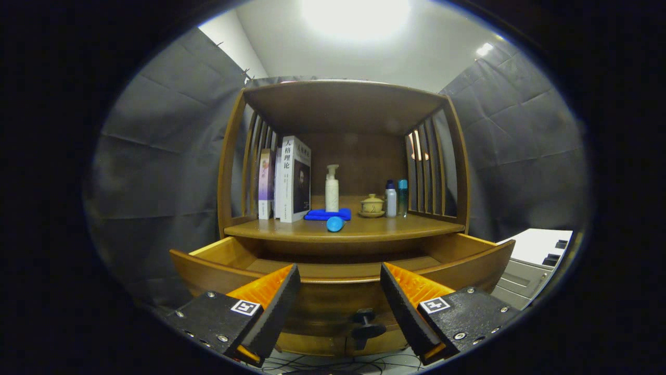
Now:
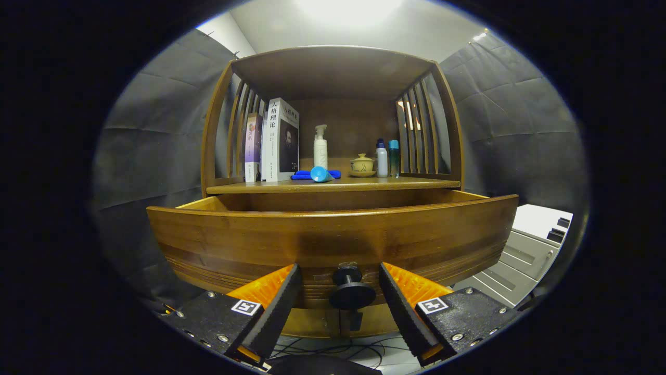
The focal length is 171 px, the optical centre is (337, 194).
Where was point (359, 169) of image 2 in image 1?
[369, 210]
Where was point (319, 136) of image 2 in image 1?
[331, 176]
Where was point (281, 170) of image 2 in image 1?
[294, 211]
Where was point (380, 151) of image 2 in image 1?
[389, 192]
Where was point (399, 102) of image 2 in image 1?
[409, 137]
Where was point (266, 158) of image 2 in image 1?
[280, 198]
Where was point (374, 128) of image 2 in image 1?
[383, 163]
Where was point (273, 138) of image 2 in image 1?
[287, 179]
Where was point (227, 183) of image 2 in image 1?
[242, 221]
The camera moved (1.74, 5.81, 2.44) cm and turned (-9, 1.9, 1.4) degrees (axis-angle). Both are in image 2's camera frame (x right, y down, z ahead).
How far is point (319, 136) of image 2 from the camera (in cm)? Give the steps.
Match in image 1: (331, 176)
Lens distortion: too large to triangulate
Depth by eye ≈ 52.3 cm
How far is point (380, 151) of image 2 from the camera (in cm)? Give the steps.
Match in image 1: (389, 192)
Lens distortion: too large to triangulate
Depth by eye ≈ 51.3 cm
